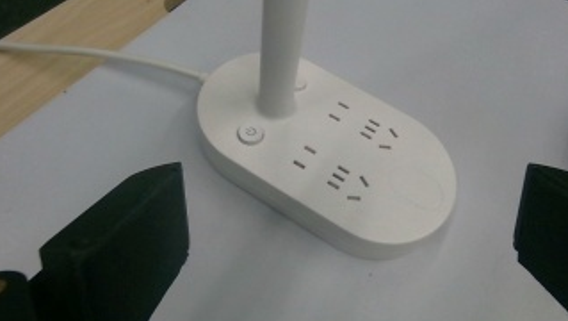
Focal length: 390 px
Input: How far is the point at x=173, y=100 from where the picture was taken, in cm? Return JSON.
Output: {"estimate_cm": 28.9}
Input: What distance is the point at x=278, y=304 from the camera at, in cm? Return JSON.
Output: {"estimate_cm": 22.3}
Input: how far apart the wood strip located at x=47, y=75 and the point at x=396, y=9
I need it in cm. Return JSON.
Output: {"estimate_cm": 30.8}
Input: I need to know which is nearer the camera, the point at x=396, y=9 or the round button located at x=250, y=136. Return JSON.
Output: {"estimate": "round button located at x=250, y=136"}
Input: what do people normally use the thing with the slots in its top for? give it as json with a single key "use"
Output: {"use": "plugging in electrical devices to power them"}
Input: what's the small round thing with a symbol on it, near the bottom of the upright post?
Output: a power button
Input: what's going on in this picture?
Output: a white power strip base with an upright post and a cord sits on a pale surface, with two dark gripper jaws on either side.
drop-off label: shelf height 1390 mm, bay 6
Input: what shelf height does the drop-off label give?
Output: 1390 mm
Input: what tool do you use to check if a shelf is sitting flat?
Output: a spirit level
